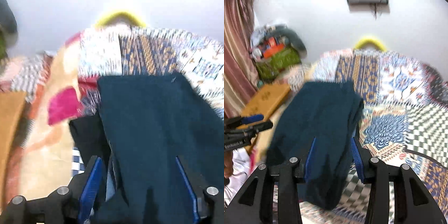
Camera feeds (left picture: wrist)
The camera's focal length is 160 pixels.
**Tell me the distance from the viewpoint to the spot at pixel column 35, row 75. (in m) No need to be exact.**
0.59

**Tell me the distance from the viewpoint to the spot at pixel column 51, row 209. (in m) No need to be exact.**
0.06

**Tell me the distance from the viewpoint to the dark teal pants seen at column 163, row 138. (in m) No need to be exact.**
0.22

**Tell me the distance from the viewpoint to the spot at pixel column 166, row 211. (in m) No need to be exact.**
0.16

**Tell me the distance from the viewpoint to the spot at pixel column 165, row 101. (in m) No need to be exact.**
0.27

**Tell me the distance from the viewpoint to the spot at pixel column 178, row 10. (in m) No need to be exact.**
1.03

